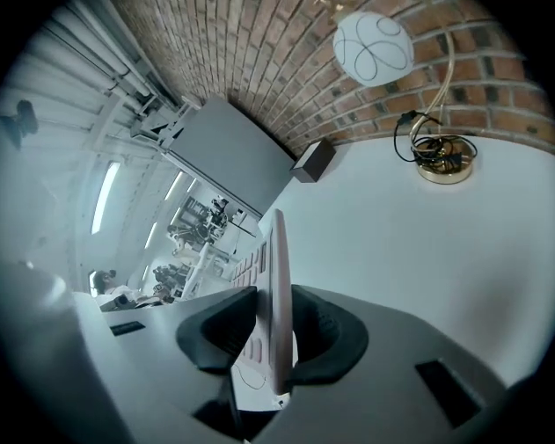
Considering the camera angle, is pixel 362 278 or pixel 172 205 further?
pixel 172 205

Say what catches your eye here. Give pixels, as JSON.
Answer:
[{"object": "calculator", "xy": [279, 287]}]

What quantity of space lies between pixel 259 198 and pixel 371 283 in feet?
2.851

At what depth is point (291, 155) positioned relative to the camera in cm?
101.6

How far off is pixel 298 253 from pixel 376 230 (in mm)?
239

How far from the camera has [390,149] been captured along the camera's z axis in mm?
322

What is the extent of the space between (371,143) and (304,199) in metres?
0.354

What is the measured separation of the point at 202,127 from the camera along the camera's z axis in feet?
2.263

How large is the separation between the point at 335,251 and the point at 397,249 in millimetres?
145

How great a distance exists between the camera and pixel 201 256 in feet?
5.633

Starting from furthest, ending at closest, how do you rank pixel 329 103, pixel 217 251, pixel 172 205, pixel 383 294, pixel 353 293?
pixel 172 205, pixel 217 251, pixel 329 103, pixel 353 293, pixel 383 294

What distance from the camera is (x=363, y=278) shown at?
0.238 metres

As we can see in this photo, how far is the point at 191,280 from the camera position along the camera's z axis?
4.531 feet

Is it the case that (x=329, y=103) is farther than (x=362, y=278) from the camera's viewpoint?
Yes

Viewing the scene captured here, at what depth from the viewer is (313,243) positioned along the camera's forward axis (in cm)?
39.9

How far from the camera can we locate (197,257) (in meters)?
1.752

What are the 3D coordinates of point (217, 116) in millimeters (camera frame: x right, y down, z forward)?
(-394, -699, 698)

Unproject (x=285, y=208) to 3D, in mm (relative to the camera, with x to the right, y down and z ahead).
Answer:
(39, -66, 660)
